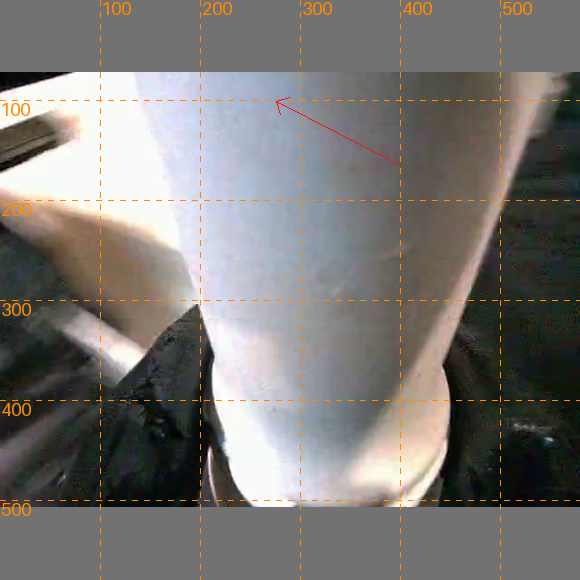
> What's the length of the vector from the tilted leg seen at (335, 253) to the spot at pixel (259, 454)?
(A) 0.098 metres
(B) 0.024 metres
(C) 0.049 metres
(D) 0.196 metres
C
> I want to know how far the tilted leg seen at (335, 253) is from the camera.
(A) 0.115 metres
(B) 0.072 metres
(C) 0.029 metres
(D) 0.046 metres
D
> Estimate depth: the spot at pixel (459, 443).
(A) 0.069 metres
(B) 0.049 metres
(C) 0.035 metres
A
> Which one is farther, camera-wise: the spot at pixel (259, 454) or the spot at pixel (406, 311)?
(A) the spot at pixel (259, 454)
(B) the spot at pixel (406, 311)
A
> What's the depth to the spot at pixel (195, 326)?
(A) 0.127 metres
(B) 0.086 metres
B
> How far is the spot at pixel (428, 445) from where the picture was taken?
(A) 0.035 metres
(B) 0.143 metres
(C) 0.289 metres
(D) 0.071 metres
D
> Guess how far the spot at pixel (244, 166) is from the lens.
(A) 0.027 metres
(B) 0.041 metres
B
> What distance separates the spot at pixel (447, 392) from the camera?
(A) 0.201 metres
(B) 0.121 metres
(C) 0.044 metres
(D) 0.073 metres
D
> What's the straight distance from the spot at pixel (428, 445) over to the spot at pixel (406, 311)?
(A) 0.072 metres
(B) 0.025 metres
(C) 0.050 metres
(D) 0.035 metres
D
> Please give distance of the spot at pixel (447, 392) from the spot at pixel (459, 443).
0.010 metres
